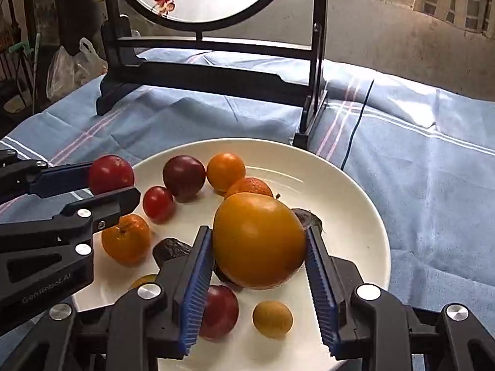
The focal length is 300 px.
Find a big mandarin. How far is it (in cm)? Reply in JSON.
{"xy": [259, 243], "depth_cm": 10.6}
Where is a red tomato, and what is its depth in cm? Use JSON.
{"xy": [111, 172], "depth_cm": 16.7}
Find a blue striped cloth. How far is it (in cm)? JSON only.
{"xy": [478, 199], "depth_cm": 28.6}
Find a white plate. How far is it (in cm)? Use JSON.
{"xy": [246, 368], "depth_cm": 16.5}
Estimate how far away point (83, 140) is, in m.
0.39
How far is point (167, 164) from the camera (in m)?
0.28
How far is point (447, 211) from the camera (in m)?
0.28
